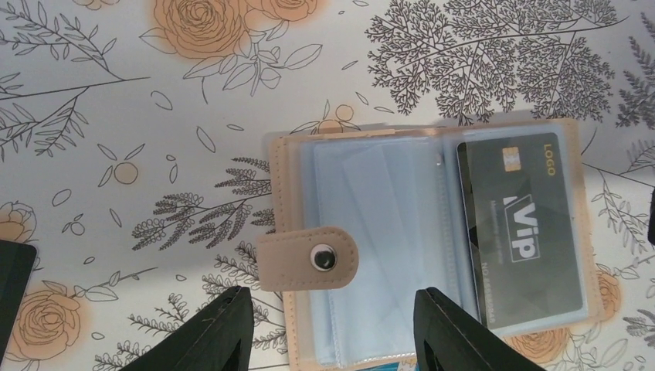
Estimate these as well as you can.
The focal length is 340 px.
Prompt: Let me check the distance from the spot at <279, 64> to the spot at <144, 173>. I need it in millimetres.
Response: 75 mm

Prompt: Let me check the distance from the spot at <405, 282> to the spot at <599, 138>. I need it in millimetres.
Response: 139 mm

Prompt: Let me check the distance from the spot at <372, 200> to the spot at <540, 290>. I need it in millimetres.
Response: 90 mm

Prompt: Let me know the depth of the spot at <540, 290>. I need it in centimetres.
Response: 15.4 cm

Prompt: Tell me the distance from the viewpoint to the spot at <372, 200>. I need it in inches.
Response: 5.7 in

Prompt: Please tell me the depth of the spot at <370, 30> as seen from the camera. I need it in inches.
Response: 6.4 in

